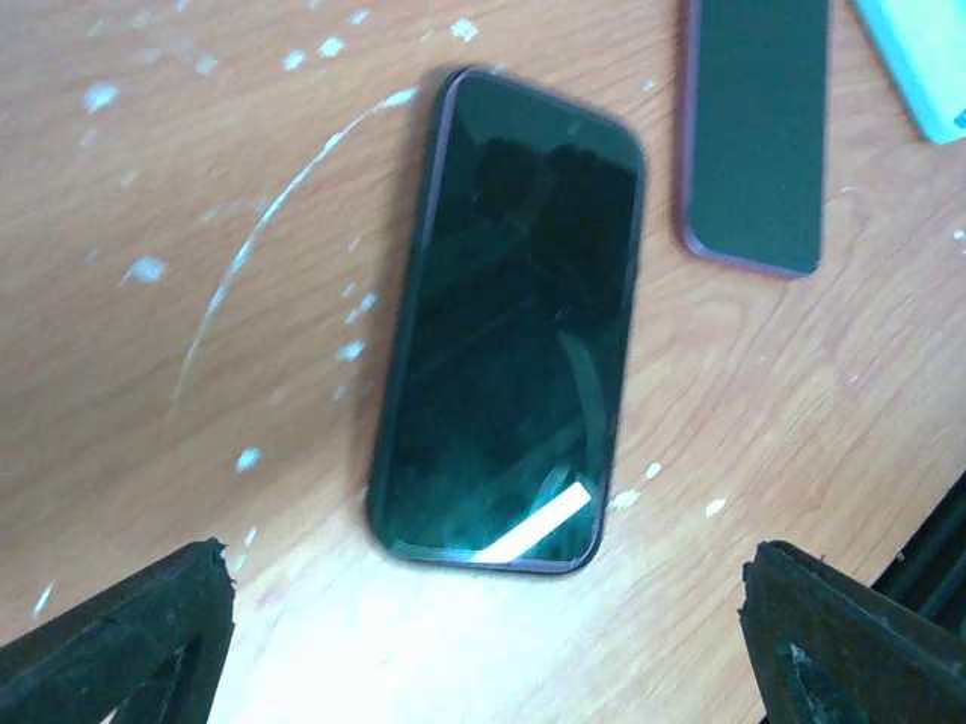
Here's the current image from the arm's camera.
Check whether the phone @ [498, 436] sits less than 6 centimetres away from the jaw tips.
No.

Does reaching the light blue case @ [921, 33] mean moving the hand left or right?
Right.

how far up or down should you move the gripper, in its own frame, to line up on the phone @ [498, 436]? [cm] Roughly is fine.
2 centimetres down.

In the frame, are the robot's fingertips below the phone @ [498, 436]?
Yes.

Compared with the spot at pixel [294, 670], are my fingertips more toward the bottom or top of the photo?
Top.

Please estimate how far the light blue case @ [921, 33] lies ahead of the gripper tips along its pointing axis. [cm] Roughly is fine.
25 centimetres.

